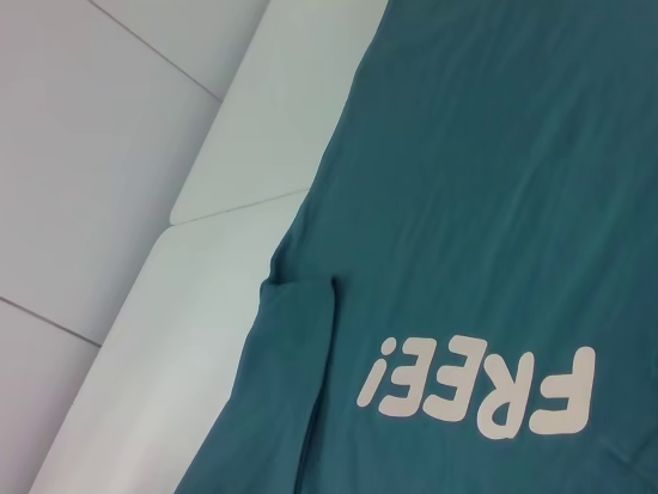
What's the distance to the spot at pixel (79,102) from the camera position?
Approx. 37.2 in.
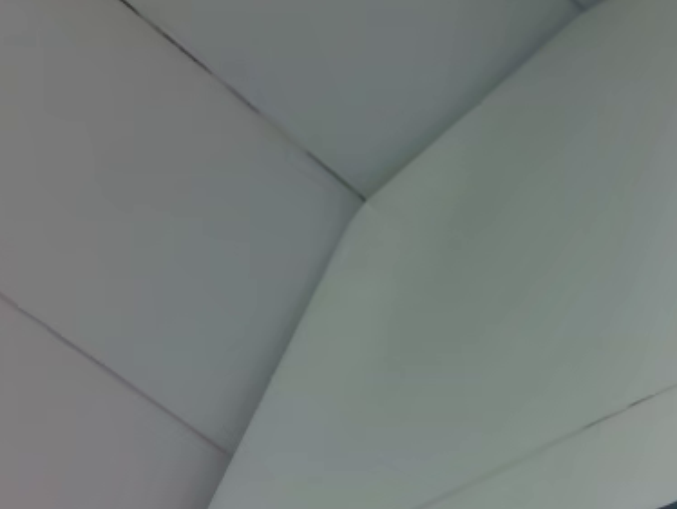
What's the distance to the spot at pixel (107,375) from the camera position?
Approx. 42.9 in.
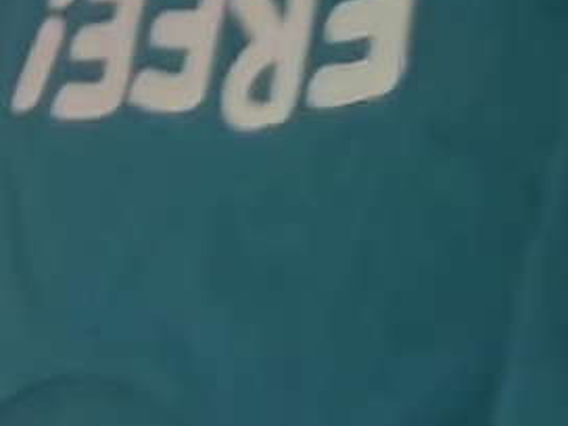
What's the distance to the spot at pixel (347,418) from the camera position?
Approx. 12.6 in.
